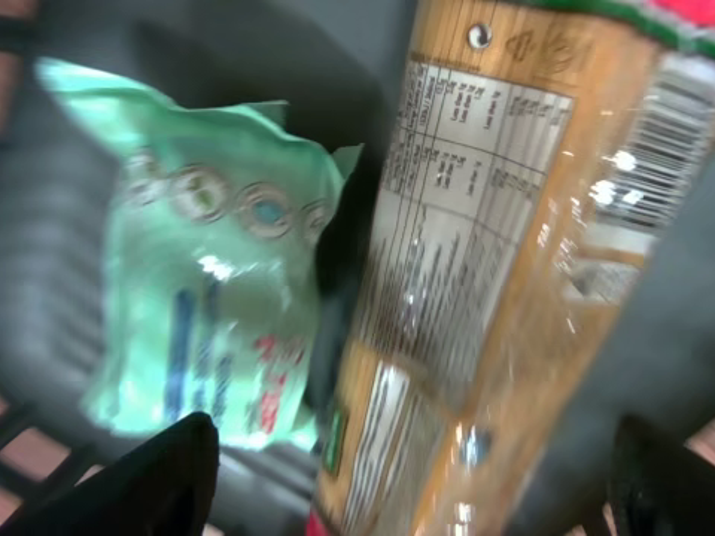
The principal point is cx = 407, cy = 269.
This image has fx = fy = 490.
Q: Express the location of the wrapper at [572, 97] relative to the camera as a 3D vector in m, with the axes being x right, y down, z forward.
A: [0.035, -0.036, 0.101]
Q: Assuming camera axes x right, y down, z forward, what's the position vector of the barcode with respect to the gripper fingertips, in m?
A: [0.058, -0.058, 0.013]
Q: Camera-frame coordinates of the mint-green packet (x right, y down, z forward), in m?
A: [-0.044, -0.016, 0.117]
